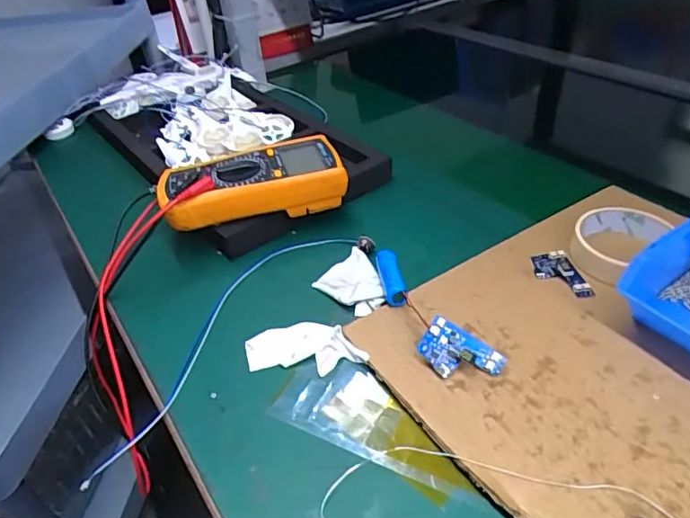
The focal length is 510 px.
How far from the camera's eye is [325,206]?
0.514 m

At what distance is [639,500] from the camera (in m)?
0.291

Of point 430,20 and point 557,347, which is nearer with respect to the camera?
point 557,347

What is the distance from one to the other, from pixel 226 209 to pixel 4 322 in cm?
65.0

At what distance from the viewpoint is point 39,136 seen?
73.2cm

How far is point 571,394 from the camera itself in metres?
0.350

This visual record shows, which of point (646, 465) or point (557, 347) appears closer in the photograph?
point (646, 465)

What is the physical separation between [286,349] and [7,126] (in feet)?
1.958

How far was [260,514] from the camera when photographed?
0.311 meters

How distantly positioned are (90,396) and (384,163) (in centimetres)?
72.0

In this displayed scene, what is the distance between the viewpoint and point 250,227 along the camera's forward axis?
1.657ft

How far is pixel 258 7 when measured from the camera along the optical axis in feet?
2.937

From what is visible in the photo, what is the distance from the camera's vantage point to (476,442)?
1.068ft

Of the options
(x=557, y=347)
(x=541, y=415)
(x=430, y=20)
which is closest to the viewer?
(x=541, y=415)

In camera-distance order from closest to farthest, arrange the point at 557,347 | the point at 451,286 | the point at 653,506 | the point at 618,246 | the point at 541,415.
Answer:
the point at 653,506
the point at 541,415
the point at 557,347
the point at 451,286
the point at 618,246

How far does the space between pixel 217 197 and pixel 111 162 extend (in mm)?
344

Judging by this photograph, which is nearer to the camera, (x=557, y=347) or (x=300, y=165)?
(x=557, y=347)

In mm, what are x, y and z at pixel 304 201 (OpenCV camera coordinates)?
(-41, -56, 500)

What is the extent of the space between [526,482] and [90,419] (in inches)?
34.41

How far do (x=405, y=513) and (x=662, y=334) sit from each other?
0.793 ft

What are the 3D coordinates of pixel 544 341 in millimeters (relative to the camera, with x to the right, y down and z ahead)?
(153, 63, 387)

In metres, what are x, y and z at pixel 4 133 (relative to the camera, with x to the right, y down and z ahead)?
(-0.480, -0.176, 0.710)

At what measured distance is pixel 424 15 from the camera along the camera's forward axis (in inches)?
46.26
